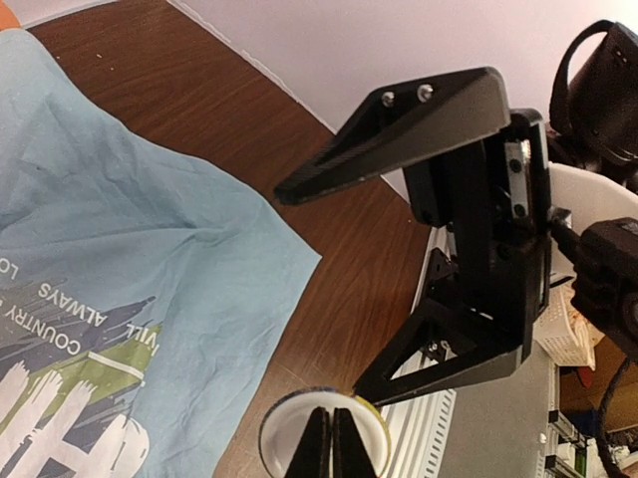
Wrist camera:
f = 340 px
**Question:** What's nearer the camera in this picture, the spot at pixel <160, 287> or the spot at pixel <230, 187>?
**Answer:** spot at pixel <160, 287>

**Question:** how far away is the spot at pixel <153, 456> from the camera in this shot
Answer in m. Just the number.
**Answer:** 0.208

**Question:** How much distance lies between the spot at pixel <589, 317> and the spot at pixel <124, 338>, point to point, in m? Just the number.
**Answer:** 0.294

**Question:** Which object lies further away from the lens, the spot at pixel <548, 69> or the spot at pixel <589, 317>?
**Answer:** spot at pixel <548, 69>

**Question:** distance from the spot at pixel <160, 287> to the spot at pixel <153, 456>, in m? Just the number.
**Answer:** 0.145

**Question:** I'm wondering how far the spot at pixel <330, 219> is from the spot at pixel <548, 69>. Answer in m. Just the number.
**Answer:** 0.421

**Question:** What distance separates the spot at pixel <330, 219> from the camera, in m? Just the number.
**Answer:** 0.448

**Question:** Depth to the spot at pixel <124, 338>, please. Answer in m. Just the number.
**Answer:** 0.230

